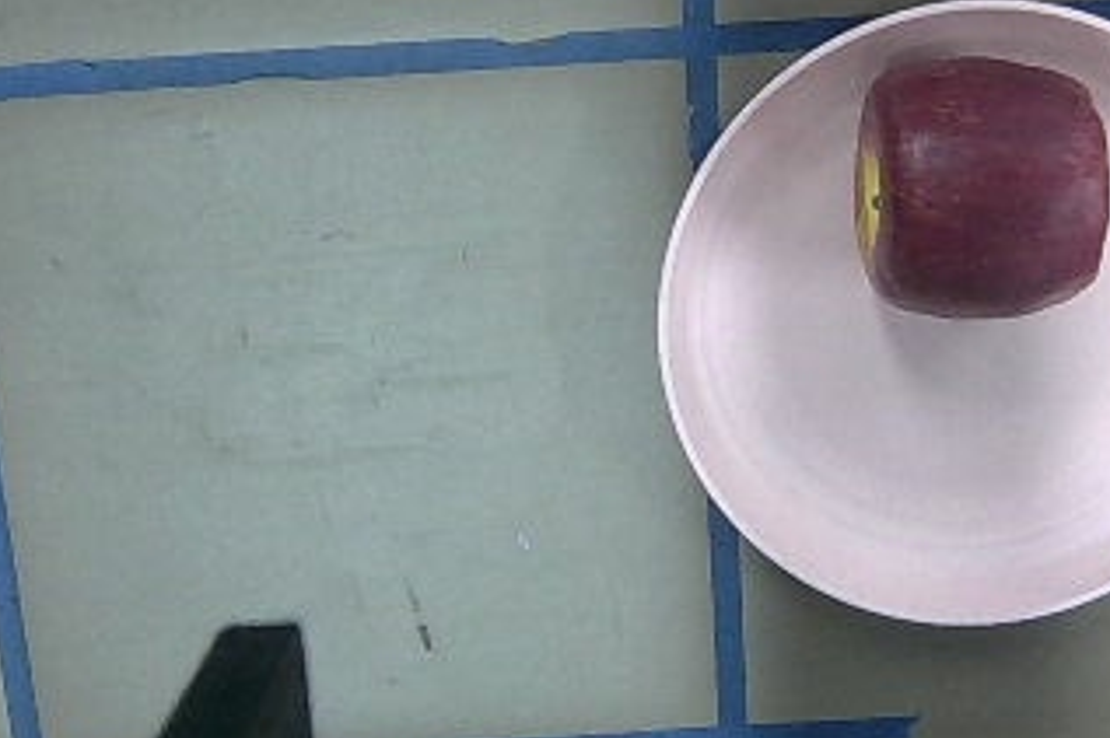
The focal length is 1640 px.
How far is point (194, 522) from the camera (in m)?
0.540
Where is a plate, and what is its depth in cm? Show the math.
Pixel: (943, 470)
Opposite edges: (978, 1), (978, 624)
Span in pixels = 624 − 1 = 623 px
True span ≈ 19.9 cm
Distance = focal length × true span / span in pixels = 1640 × 19.9 / 623 = 52.4 cm
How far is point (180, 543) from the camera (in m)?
0.542
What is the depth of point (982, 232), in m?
0.442
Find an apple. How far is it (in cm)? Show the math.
Pixel: (982, 155)
Opposite edges: (982, 57), (982, 316)
Span in pixels = 316 − 57 = 259 px
True span ≈ 7.3 cm
Distance = focal length × true span / span in pixels = 1640 × 7.3 / 259 = 46.2 cm
